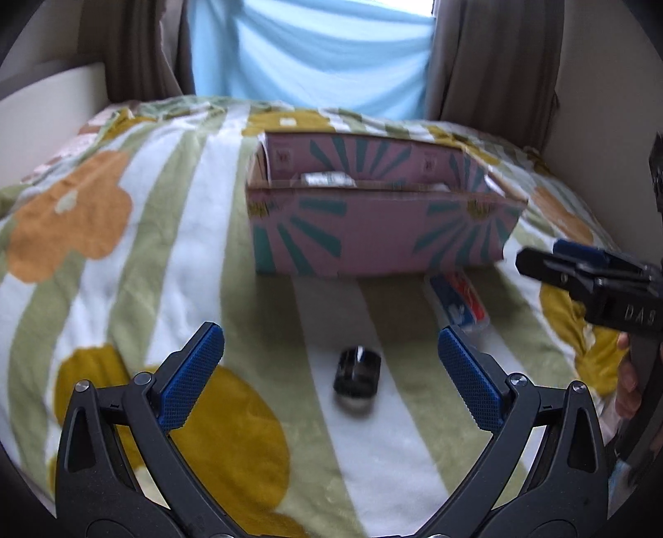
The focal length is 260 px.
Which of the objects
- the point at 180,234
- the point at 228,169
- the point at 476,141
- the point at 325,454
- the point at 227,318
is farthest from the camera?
the point at 476,141

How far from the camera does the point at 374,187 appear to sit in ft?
0.666

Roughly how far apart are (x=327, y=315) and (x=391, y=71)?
1.154m

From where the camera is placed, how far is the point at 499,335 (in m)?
0.231

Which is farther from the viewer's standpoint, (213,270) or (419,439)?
(213,270)

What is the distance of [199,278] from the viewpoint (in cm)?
23.7

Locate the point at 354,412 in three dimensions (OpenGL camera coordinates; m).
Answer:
(0.018, -0.127, -0.173)

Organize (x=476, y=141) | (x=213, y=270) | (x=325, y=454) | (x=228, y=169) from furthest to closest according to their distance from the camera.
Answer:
(x=476, y=141), (x=228, y=169), (x=213, y=270), (x=325, y=454)

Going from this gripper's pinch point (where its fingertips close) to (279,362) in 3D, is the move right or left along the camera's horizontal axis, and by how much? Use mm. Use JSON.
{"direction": "left", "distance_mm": 44}

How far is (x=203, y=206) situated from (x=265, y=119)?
44.5 cm

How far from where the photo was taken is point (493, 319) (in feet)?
0.807

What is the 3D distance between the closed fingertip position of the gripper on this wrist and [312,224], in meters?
0.108

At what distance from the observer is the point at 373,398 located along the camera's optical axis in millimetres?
184

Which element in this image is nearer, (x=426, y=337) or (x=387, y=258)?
(x=426, y=337)

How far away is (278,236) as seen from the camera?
8.84 inches

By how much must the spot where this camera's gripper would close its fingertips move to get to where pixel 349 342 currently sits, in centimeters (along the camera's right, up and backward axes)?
(1.6, -4.6, -9.0)

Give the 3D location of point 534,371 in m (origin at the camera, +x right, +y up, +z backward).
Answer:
(0.219, -0.130, -0.188)

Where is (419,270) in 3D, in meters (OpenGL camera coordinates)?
(0.098, -0.020, -0.277)

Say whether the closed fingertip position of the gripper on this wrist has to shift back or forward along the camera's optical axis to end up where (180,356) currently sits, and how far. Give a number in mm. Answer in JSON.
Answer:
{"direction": "back", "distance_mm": 52}

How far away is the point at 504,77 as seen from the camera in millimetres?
774

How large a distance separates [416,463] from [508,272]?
27.2 cm

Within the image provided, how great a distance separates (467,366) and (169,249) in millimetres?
301

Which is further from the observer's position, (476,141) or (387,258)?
(476,141)

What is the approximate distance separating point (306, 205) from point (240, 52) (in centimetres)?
105.4

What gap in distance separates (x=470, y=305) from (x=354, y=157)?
9.89 inches

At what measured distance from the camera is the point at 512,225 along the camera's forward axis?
10.19 inches

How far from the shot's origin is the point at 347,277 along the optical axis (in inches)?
10.58
